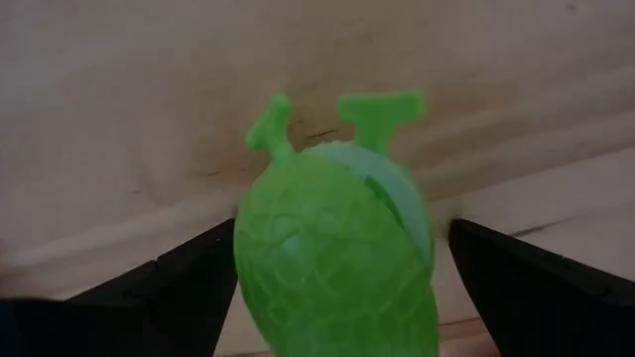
Estimate how far the light green fruit at [333, 242] sits to the left or right of the gripper tips. Use cm.
Answer: left: 0.7 centimeters
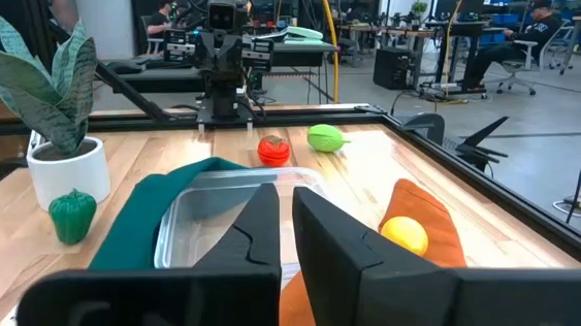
Estimate how far the orange cloth at [414, 203] sits to the left or right of the gripper tips. Use cm.
Answer: right: 18.6 centimeters
